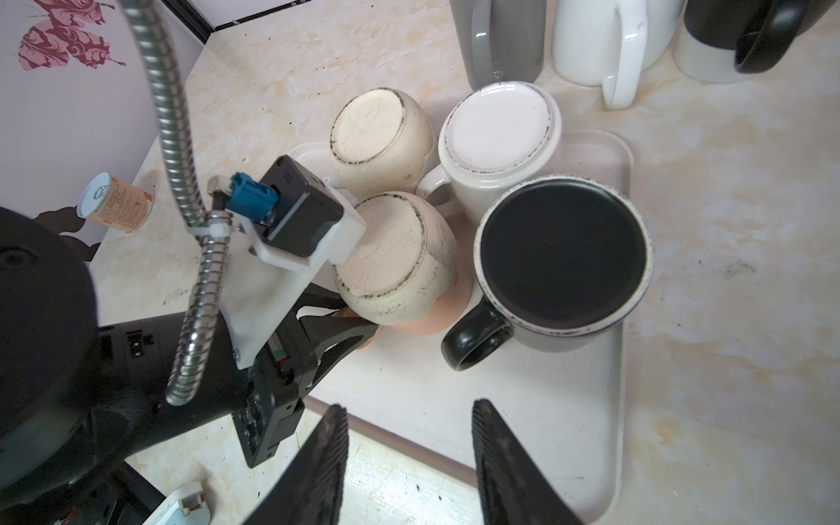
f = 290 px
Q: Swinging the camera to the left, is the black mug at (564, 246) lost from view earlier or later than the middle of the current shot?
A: Earlier
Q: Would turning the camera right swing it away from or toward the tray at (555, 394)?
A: Toward
